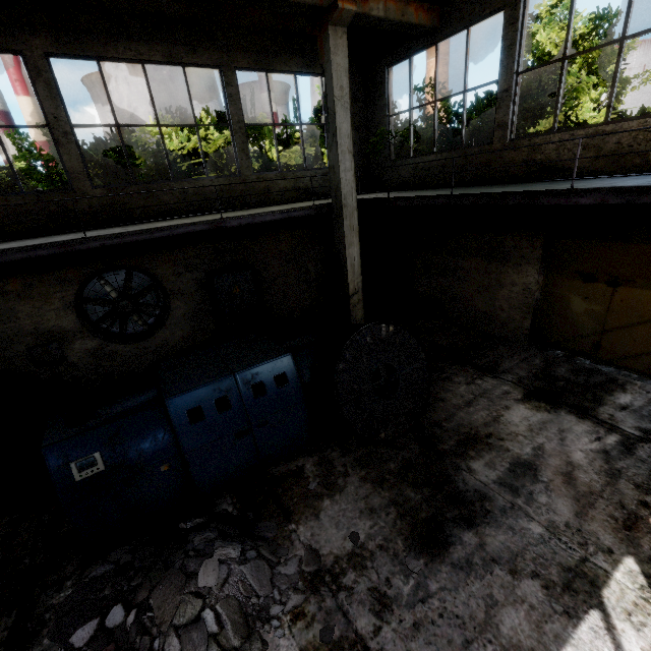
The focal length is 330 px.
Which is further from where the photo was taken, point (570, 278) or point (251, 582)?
point (570, 278)

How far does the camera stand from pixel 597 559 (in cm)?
394

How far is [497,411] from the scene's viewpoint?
6.50 metres

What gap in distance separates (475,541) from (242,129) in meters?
10.6

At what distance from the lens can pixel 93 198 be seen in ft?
25.8

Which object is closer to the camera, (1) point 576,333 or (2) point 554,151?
(2) point 554,151

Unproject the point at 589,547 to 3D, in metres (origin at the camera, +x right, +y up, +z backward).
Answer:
(3.30, -2.78, -4.07)

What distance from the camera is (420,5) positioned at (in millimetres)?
7777

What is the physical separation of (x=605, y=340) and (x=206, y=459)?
8775mm

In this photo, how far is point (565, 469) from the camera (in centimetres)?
513

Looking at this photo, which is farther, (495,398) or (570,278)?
(570,278)

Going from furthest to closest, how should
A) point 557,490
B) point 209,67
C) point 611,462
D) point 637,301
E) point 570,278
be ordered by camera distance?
point 209,67 → point 570,278 → point 637,301 → point 611,462 → point 557,490

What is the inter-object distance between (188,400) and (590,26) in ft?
57.2

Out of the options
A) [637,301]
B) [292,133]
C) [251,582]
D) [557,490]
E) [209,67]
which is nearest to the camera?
[251,582]

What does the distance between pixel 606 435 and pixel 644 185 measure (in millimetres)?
4073

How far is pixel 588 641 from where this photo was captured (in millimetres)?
3283

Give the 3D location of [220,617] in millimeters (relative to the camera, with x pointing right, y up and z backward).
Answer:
(-1164, -3232, -3598)

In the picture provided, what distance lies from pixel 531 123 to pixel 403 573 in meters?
13.0

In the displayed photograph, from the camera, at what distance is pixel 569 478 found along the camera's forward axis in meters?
4.97

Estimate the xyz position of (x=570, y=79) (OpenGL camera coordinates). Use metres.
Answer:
(9.04, 9.07, -12.02)

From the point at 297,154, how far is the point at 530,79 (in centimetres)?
837

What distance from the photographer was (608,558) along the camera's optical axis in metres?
3.93

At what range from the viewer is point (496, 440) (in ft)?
19.0
